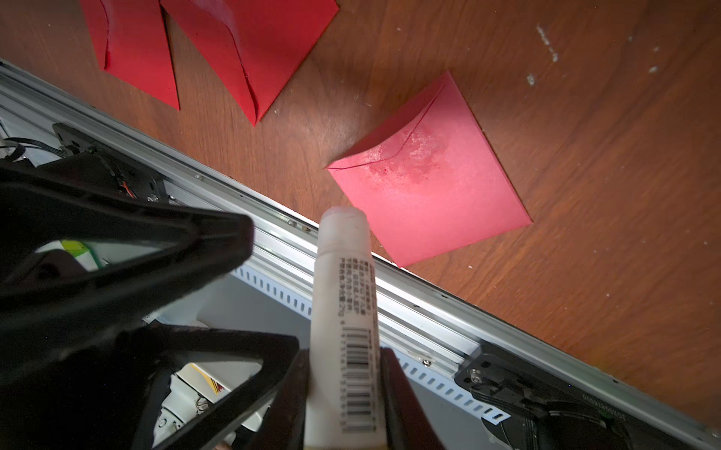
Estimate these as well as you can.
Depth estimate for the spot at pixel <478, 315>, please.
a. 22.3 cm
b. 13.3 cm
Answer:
a. 22.3 cm
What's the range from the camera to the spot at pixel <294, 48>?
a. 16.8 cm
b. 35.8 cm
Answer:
a. 16.8 cm
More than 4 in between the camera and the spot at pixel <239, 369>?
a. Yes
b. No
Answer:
a. Yes
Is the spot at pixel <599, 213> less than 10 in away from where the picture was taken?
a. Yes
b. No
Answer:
a. Yes
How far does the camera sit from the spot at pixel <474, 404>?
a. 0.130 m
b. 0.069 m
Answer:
b. 0.069 m
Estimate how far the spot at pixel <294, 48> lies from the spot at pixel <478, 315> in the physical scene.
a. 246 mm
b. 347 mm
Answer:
a. 246 mm
